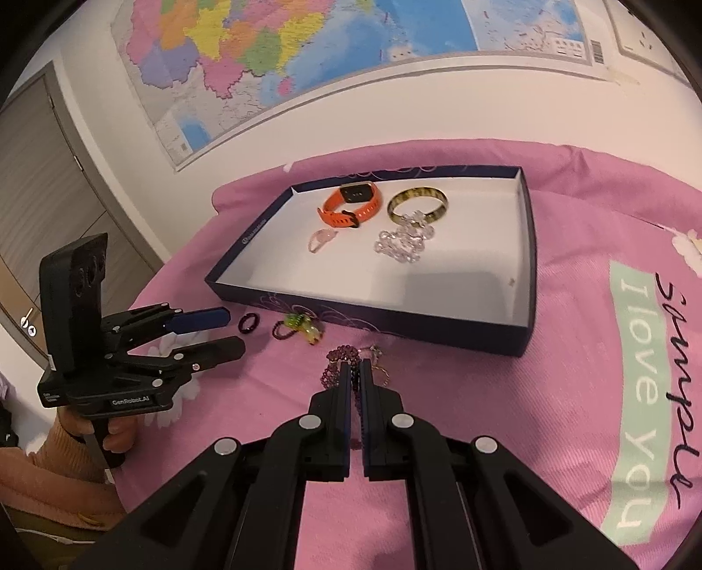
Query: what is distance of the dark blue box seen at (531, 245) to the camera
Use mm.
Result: 149 mm
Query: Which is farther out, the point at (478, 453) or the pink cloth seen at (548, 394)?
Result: The pink cloth seen at (548, 394)
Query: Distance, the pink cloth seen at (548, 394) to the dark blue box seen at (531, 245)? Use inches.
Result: 3.8 in
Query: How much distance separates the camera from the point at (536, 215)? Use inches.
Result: 7.7 in
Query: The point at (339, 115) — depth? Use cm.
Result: 31.7 cm
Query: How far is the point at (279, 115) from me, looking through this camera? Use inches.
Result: 13.7 in
